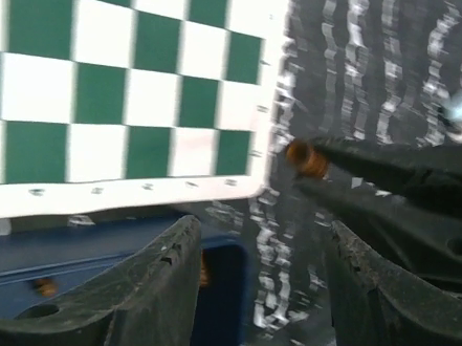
> I need to line up with the board at 59,42. How far sideways (m)? A rough figure will do. Tell me briefly.
Around 0.12 metres to the left.
